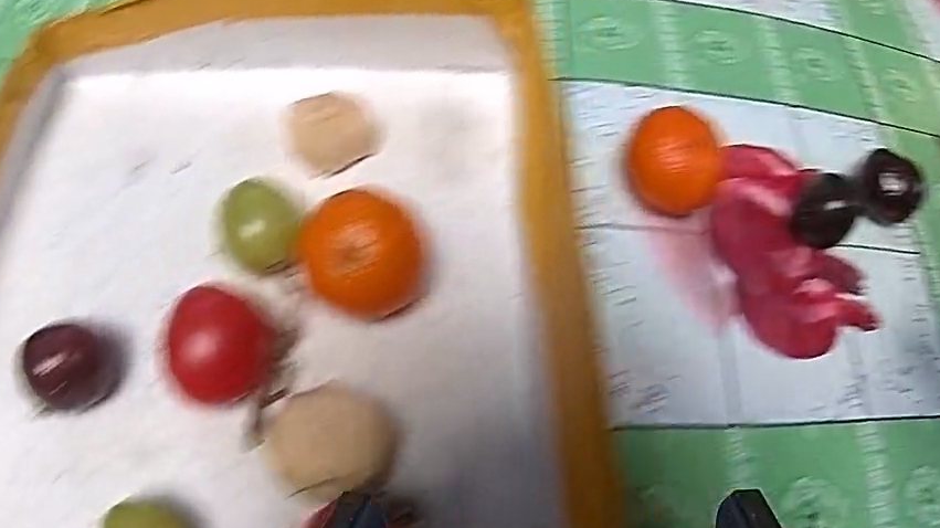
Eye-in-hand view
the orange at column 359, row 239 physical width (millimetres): 32
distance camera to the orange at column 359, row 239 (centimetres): 17
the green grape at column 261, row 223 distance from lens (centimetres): 18
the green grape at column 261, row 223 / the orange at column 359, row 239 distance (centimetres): 3
